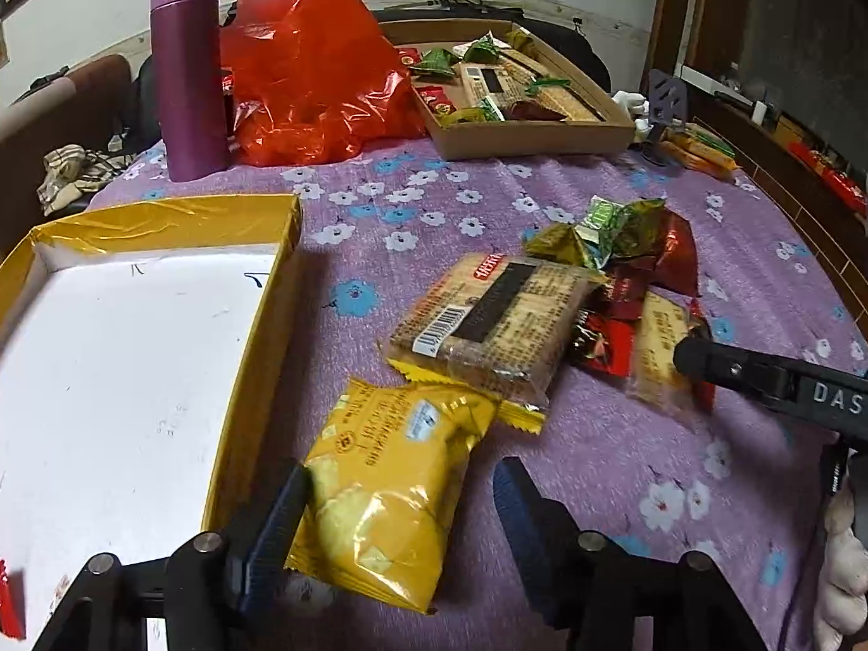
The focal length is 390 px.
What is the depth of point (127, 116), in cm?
102.6
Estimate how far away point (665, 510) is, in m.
0.13
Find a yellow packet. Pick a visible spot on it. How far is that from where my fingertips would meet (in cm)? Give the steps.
Where the fingertips would meet: pixel (398, 465), depth ≈ 13.1 cm
Yellow packet: pixel (388, 458), depth ≈ 11.5 cm
Ahead = object depth - fingertip depth = 11.5 - 13.1 = -1.6 cm
Right of the fingertips ≈ -0.3 cm
Down from the fingertips ≈ -0.7 cm
Distance = √(ahead² + right² + down²) = √((-1.6)² + (-0.3)² + (-0.7)²) = 1.8 cm
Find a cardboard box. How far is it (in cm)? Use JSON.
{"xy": [469, 140], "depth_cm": 27.8}
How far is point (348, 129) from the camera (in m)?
0.30
